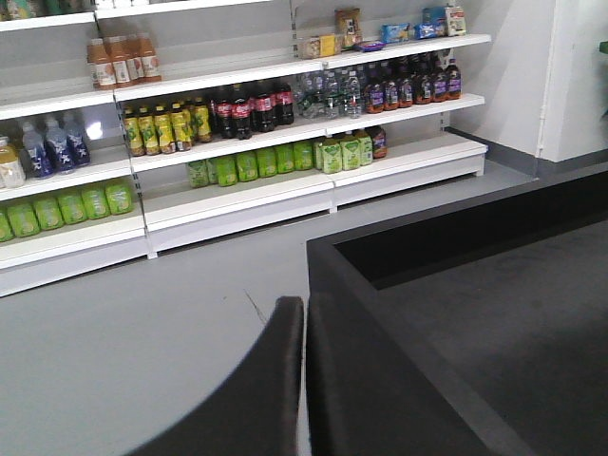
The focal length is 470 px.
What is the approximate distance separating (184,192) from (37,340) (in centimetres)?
94.2

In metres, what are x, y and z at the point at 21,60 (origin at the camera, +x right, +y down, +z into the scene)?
(-1.168, -0.640, 1.974)

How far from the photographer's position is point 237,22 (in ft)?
7.32

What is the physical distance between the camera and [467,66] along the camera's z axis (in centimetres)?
274.1

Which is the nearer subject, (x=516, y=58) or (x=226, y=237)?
(x=226, y=237)

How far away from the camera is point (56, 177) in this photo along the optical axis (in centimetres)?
195.3

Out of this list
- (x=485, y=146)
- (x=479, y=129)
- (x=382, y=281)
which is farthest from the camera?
(x=479, y=129)

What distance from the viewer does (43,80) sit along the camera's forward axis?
6.665ft

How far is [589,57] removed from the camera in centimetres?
221.4

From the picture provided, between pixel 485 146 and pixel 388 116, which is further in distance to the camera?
pixel 485 146

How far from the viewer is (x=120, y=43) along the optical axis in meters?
1.94

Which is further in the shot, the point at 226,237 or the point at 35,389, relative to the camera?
the point at 226,237

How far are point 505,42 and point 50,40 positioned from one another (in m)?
2.17

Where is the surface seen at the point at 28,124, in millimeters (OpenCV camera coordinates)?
(-1085, -353, 1881)

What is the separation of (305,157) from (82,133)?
1053 mm

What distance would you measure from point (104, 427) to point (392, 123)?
210.5 centimetres

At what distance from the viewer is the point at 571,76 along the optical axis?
7.282 ft

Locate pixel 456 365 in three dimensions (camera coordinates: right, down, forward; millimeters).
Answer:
(156, 154, 477)

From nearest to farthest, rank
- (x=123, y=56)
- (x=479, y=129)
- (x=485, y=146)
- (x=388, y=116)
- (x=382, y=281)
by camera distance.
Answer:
(x=382, y=281) → (x=123, y=56) → (x=388, y=116) → (x=485, y=146) → (x=479, y=129)

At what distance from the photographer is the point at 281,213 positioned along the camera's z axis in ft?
7.44

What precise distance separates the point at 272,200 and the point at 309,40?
0.78m

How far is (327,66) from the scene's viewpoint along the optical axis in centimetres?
216.1

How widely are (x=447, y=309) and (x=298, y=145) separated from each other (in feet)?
6.26
